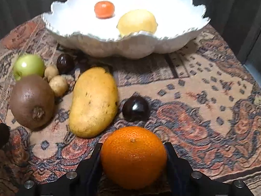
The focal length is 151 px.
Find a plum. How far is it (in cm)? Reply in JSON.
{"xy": [136, 109], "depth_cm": 14.6}
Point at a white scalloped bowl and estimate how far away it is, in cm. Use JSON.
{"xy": [92, 41], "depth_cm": 14.5}
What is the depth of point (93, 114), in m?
0.130
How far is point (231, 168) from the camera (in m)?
0.125
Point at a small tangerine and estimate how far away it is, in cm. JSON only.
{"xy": [104, 9], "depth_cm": 25.9}
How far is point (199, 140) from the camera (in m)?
0.146
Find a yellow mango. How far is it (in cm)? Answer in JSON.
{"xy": [93, 102], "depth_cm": 13.3}
